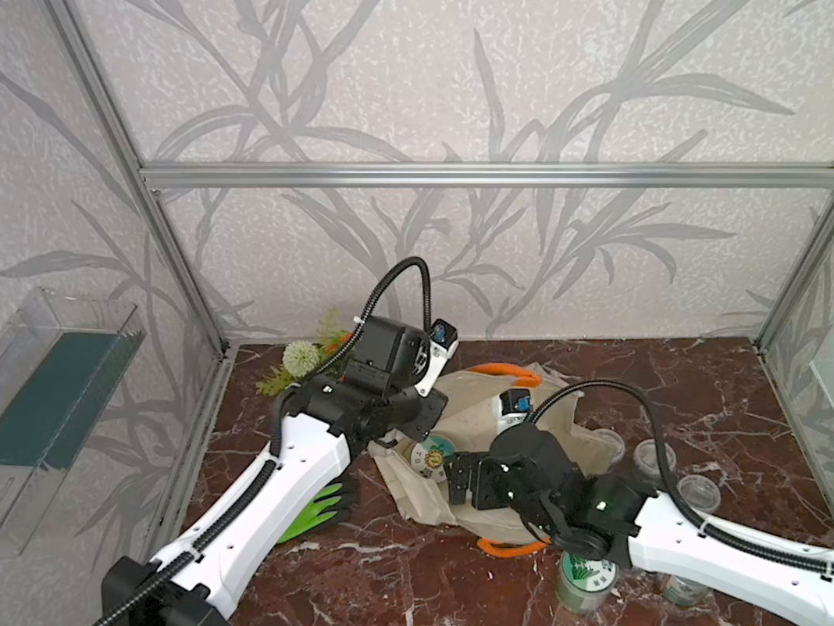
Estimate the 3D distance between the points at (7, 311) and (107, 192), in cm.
29.2
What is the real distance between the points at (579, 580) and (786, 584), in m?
0.39
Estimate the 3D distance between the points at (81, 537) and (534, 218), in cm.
89.8
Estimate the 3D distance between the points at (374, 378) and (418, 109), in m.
0.53
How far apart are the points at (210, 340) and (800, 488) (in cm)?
118.8
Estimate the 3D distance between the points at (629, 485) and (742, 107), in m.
0.69
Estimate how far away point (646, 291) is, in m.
1.19
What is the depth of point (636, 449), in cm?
99.1
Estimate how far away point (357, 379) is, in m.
0.61
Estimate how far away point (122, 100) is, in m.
0.88
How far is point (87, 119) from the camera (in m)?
0.85
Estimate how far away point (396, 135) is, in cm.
93.5
